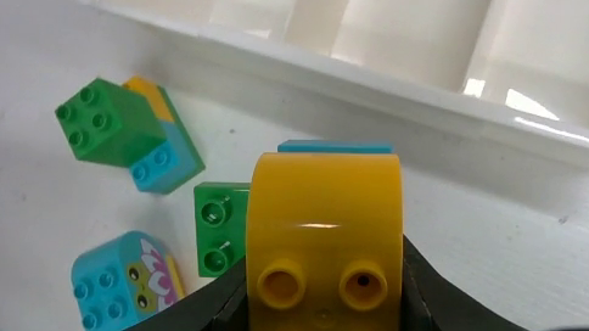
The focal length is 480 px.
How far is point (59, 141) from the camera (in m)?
0.327
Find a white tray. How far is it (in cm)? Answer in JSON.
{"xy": [560, 22], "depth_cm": 25.4}
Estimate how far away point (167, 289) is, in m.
0.270
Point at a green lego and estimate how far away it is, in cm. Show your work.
Location: (111, 125)
Opposite edges: (84, 88), (133, 162)
Apparent size = √((133 - 84)² + (162 - 88)²) = 89 px
True size ≈ 4.7 cm
Distance = focal length · true size / apparent size = 480 · 4.7 / 89 = 25.3 cm
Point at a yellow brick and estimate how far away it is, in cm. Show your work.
Location: (324, 211)
Opposite edges: (247, 281), (401, 285)
Apparent size = √((401 - 247)² + (285 - 281)²) = 154 px
True size ≈ 3.2 cm
Distance = focal length · true size / apparent size = 480 · 3.2 / 154 = 10.0 cm
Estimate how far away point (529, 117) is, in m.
0.169
